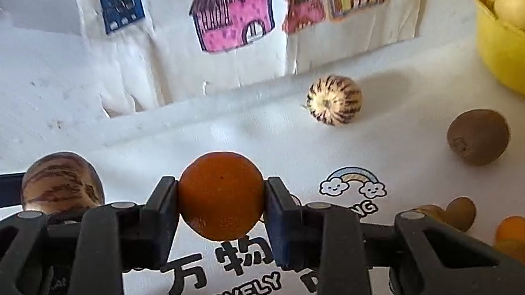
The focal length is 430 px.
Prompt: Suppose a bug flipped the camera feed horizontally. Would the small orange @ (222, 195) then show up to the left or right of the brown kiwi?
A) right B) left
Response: A

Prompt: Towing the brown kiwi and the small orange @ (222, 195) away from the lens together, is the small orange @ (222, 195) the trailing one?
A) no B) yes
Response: B

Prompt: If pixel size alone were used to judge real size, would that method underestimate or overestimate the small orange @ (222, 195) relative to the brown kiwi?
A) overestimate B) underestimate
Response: A

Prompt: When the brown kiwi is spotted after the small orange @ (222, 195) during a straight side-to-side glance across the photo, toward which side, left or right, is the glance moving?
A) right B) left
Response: A

